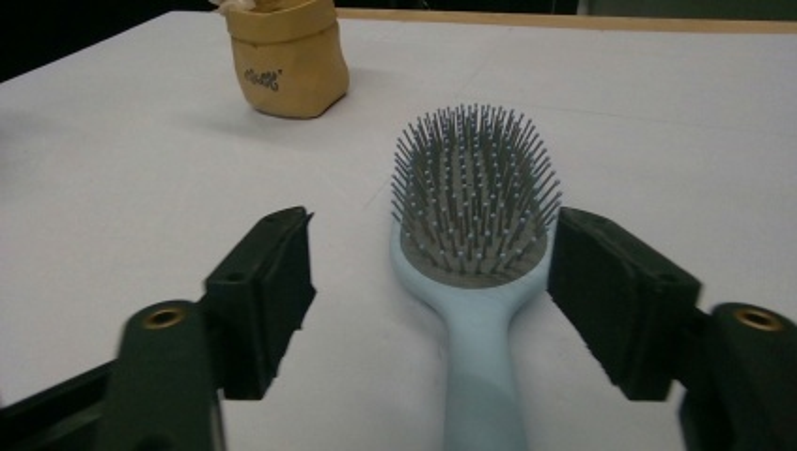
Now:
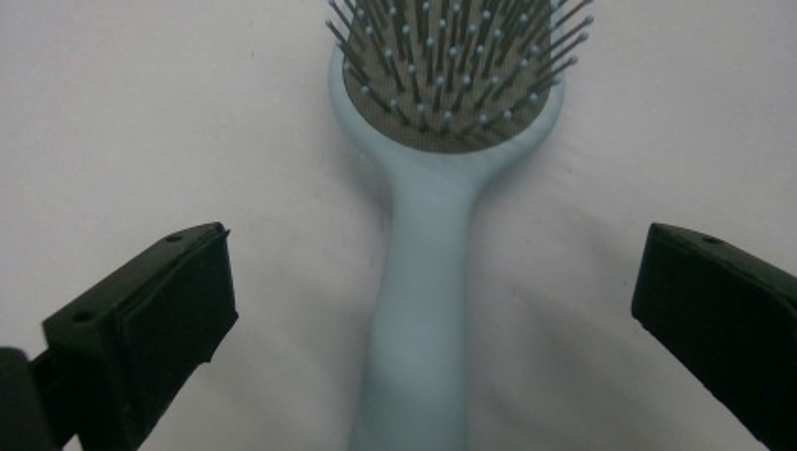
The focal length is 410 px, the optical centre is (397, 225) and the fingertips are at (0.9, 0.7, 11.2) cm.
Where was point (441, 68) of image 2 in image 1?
[469, 231]
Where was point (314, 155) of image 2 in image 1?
[381, 307]
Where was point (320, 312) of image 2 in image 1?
[397, 429]
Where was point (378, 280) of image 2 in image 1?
[443, 398]
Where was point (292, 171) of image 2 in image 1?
[365, 321]
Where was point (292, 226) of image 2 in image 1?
[367, 361]
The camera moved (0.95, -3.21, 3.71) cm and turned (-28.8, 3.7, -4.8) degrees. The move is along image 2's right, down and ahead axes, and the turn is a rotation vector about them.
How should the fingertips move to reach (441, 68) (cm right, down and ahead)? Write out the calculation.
Match in image 1: (469, 231)
Lens distortion: small
Corrected for the turn = (469, 231) rotated by (28.8, -3.7, 4.8) degrees = (457, 15)
Disparity in y = 15 − 68 = -53 px
Pixels from centre = 15 − 225 = -210 px
Depth = (focal length × move down − pixels from centre × move ahead) / disparity = (410 × (-3.21) − (-210) × 3.71) / (-53) = (-1316.1 − (-779.1)) / (-53) = -537 / (-53) = 10.1 cm
Right of the camera = (x − centre x) × depth / focal length = (441 − 397) × 10.1 / 410 = 1.1 cm
Down from the camera = (y − centre y) × depth / focal length = (68 − 225) × 10.1 / 410 = -3.9 cm
Offset = (right, down, depth) − fingertips = (1.1, -3.9, 10.1) − (0.9, 0.7, 11.2) = (0.2, -4.6, -1.1) cm
Would the fingertips close on that exact spot? no
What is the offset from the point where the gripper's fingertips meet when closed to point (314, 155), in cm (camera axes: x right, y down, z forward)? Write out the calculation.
Match in image 1: (381, 307)
Lens distortion: small
Corrected for the turn = (381, 307) rotated by (28.8, -3.7, 4.8) degrees = (355, 93)
Disparity in y = 93 − 155 = -62 px
Pixels from centre = 93 − 225 = -132 px
Depth = (focal length × move down − pixels from centre × move ahead) / disparity = (410 × (-3.21) − (-132) × 3.71) / (-62) = (-1316.1 − (-489.72)) / (-62) = -826.38 / (-62) = 13.3 cm
Right of the camera = (x − centre x) × depth / focal length = (314 − 397) × 13.3 / 410 = -2.7 cm
Down from the camera = (y − centre y) × depth / focal length = (155 − 225) × 13.3 / 410 = -2.3 cm
Offset = (right, down, depth) − fingertips = (-2.7, -2.3, 13.3) − (0.9, 0.7, 11.2) = (-3.6, -3.0, 2.1) cm
Would the fingertips close on that exact spot? no
